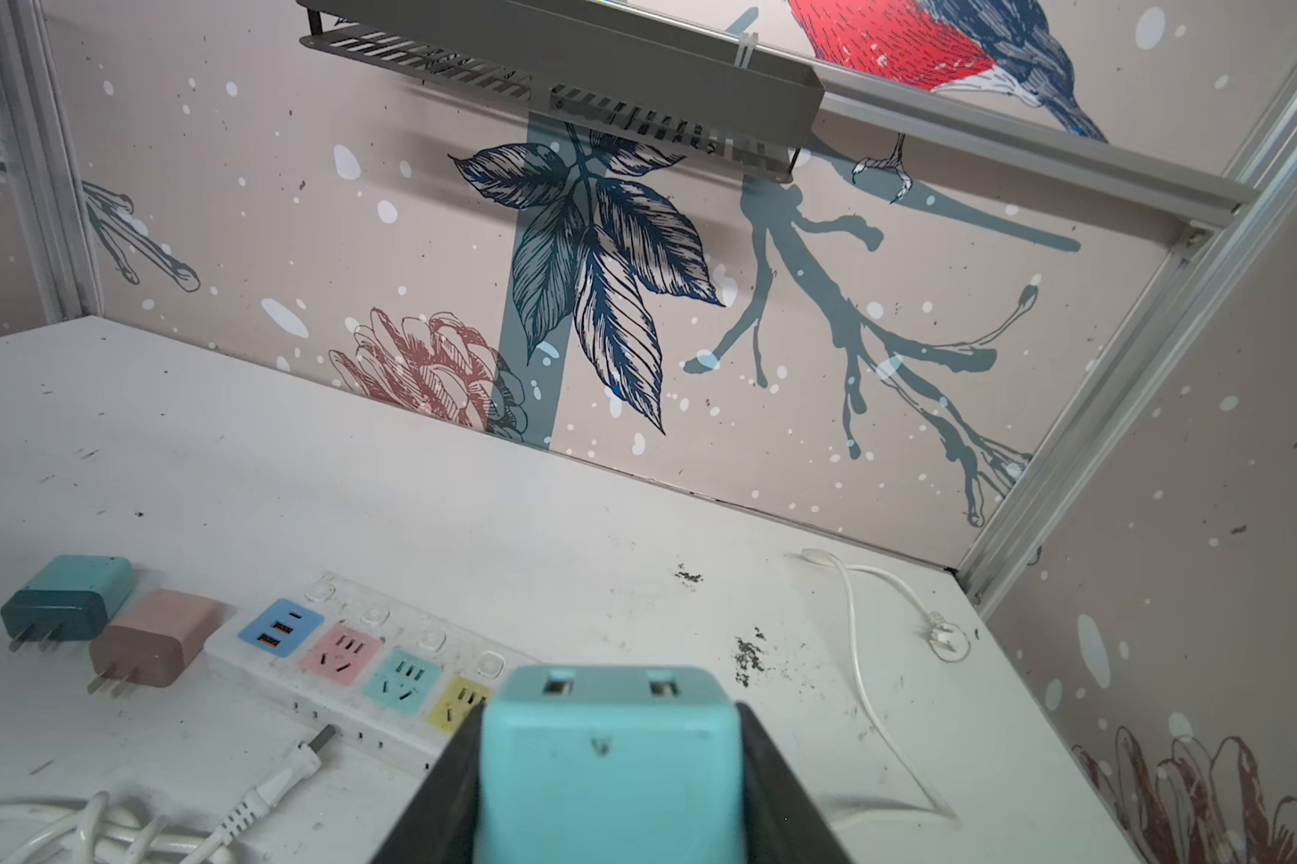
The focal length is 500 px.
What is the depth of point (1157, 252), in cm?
48.5
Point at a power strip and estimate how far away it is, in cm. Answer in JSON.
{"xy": [356, 661], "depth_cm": 30.5}
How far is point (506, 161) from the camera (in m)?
0.548
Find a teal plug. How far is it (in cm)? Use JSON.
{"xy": [67, 602], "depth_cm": 29.7}
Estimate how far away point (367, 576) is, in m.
0.399
